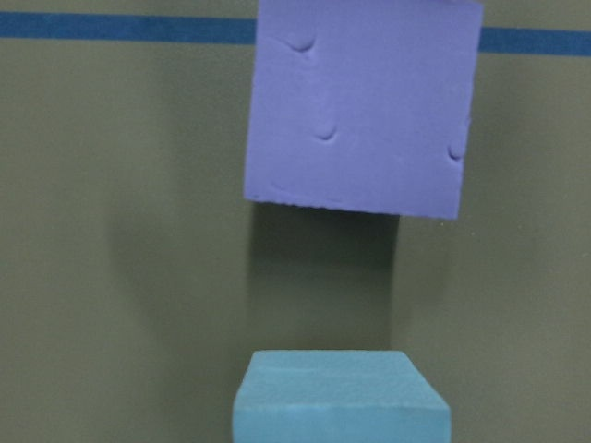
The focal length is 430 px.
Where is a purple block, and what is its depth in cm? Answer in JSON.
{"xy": [362, 88], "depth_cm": 11.6}
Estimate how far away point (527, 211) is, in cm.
18.1
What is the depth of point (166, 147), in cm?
17.5
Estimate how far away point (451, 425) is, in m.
0.188
